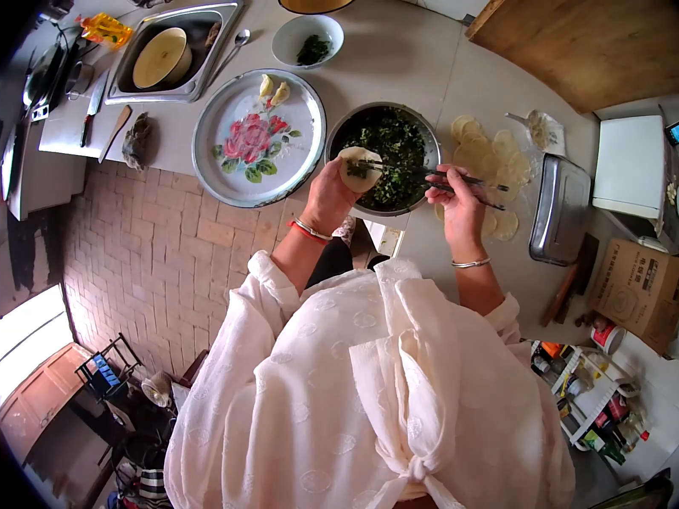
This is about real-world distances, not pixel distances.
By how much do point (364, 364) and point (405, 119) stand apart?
0.457 m

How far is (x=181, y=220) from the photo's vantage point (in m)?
1.334

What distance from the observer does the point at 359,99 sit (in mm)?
490

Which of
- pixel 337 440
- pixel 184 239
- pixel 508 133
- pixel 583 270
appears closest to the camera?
pixel 337 440

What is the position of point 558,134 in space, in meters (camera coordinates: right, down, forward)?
(0.578, -0.330, 0.458)

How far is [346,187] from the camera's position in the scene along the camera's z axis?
17.16 inches

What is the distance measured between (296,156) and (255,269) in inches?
11.08

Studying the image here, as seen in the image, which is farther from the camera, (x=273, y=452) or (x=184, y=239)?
(x=184, y=239)

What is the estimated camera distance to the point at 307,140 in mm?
519

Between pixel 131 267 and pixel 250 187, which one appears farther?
pixel 131 267

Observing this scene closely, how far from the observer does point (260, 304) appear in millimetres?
360

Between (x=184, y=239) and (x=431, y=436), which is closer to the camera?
(x=431, y=436)

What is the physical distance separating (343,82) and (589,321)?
3.543 ft

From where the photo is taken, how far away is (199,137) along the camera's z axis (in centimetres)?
50.8

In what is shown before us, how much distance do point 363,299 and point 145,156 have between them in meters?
0.695

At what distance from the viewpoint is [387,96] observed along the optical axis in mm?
490

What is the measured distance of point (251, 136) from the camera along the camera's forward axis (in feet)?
1.711

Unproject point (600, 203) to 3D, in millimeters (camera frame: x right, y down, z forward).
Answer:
(733, -150, 445)

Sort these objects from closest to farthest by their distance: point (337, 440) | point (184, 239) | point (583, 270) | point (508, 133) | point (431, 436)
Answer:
1. point (431, 436)
2. point (337, 440)
3. point (508, 133)
4. point (583, 270)
5. point (184, 239)

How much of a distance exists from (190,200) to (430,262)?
1323 millimetres

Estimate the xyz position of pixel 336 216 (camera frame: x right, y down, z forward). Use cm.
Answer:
(-0.5, -6.0, 40.9)

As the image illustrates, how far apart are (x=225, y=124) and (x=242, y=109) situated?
0.176 ft

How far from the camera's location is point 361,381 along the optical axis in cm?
18.5
